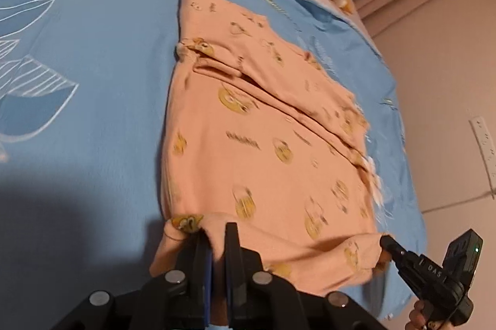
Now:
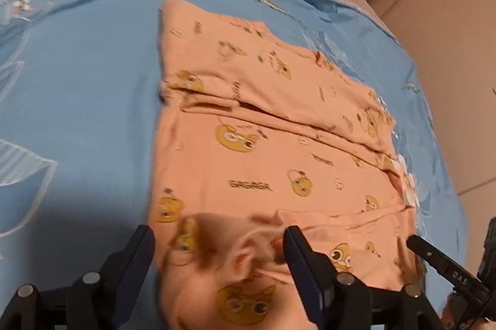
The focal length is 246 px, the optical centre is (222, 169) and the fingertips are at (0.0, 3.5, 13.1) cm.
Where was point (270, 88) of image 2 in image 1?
[267, 67]
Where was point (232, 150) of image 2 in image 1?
[230, 110]
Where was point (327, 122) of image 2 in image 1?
[310, 108]
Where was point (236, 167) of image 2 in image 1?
[232, 124]
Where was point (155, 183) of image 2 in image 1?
[168, 118]
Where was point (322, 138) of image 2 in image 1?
[304, 121]
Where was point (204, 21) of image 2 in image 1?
[218, 3]
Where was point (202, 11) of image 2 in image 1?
out of view
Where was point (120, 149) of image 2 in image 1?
[139, 86]
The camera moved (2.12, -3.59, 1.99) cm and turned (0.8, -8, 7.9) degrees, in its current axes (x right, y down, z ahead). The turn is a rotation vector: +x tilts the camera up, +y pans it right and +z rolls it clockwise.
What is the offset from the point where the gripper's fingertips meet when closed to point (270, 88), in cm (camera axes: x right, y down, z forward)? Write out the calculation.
Match in image 1: (267, 67)
Lens distortion: too large to triangulate
Estimated depth ≈ 20.7 cm
Right of the camera ≈ 4.3 cm
Down from the camera ≈ -7.2 cm
From the fingertips = (right, down, depth) − fingertips = (4.3, -7.2, 20.7) − (0.0, 3.5, 13.1) = (4.3, -10.7, 7.6) cm
If I closed now, would that point be between the fingertips? no
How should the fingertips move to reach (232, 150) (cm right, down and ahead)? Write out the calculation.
Match in image 1: (230, 110)
Lens distortion: small
With the camera's turn undone = (230, 110) rotated by (-0.8, 8, -7.9) degrees = (256, 110)
Disparity in y = 110 − 150 = -40 px
Pixels from centre = 110 − 169 = -59 px
Depth = (focal length × move down − pixels from centre × move ahead) ÷ disparity = (246 × (-3.59) − (-59) × 1.99) ÷ (-40) = (-883.14 − (-117.41)) ÷ (-40) = -765.73 ÷ (-40) = 19.1 cm
Right of the camera = (x − centre x) × depth ÷ focal length = (232 − 222) × 19.1 ÷ 246 = 0.8 cm
Down from the camera = (y − centre y) × depth ÷ focal length = (150 − 169) × 19.1 ÷ 246 = -1.5 cm
From the fingertips = (right, down, depth) − fingertips = (0.8, -1.5, 19.1) − (0.0, 3.5, 13.1) = (0.8, -5.0, 6.0) cm
If I closed now, would that point be between the fingertips? no
